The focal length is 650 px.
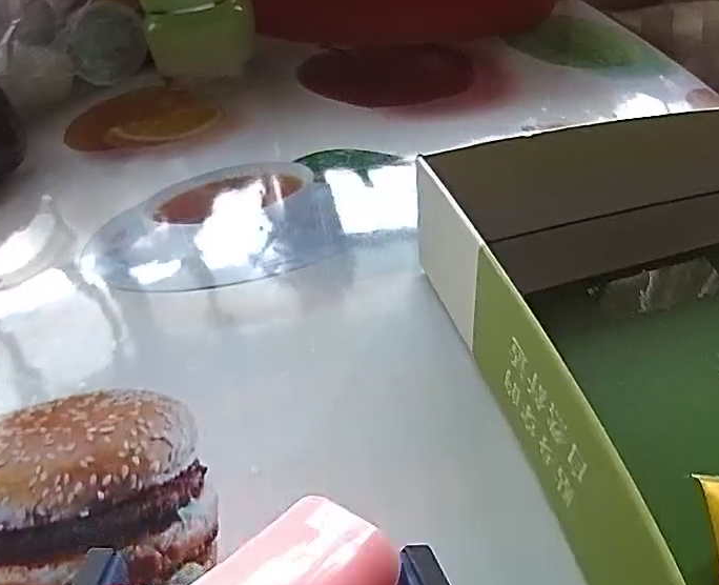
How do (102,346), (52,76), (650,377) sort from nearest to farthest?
1. (650,377)
2. (102,346)
3. (52,76)

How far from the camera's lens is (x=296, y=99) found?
0.277 meters

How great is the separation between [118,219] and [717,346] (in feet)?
0.657

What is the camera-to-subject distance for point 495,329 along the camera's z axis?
0.467ft

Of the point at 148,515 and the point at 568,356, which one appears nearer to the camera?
the point at 148,515

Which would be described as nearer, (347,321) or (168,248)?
(347,321)

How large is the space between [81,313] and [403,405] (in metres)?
0.104

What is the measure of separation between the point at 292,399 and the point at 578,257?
0.094 metres

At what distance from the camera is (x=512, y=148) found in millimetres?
171

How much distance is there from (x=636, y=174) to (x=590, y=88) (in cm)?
10.5

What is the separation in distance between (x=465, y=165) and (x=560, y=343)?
5.2 centimetres

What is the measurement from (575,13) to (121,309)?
322mm

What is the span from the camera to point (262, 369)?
166 millimetres

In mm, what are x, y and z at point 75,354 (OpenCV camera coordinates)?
(-83, 17, 175)

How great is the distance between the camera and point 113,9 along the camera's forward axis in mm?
306

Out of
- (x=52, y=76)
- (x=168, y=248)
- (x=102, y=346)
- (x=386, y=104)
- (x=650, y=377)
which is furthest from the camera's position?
(x=52, y=76)

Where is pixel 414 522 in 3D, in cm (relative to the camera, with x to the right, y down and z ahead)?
(1.3, 4.9, 13.3)

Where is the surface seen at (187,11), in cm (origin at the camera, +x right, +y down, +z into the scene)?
(-7.4, -13.3, 27.4)

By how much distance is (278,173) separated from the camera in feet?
0.765

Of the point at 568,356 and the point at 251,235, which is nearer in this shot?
the point at 568,356

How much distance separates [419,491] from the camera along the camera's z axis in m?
0.138

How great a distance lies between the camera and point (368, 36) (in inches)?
12.49

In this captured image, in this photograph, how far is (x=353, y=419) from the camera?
154mm
